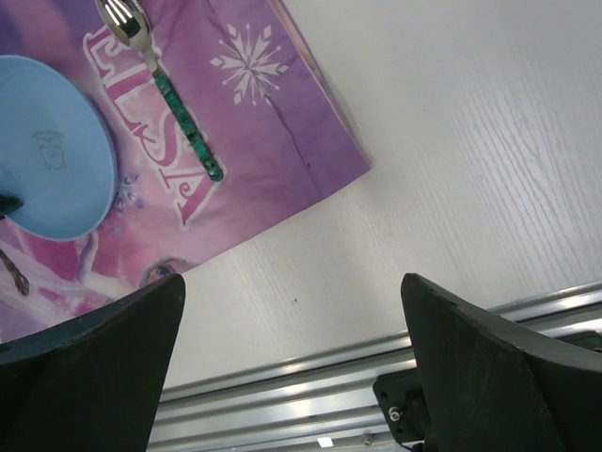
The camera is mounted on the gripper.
(1) Less than 14 centimetres from the camera: is that where the green-handled utensil at x=174, y=99 is? Format: JSON
Solution: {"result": false}
(2) distance camera the plate at x=46, y=151
Report lengths in cm. Format: JSON
Solution: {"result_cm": 42.4}
(3) When you look at this photo, can you tell me which of the two, the surface at x=177, y=427 or the white table at x=452, y=140, is positioned farther away from the camera that took it? Format: JSON
Solution: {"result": "surface at x=177, y=427"}
(4) Say the depth of the surface at x=363, y=65. Report lengths in cm. Format: JSON
Solution: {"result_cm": 30.6}
(5) Depth reading at the surface at x=385, y=121 (cm)? Format: JSON
Solution: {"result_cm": 31.0}
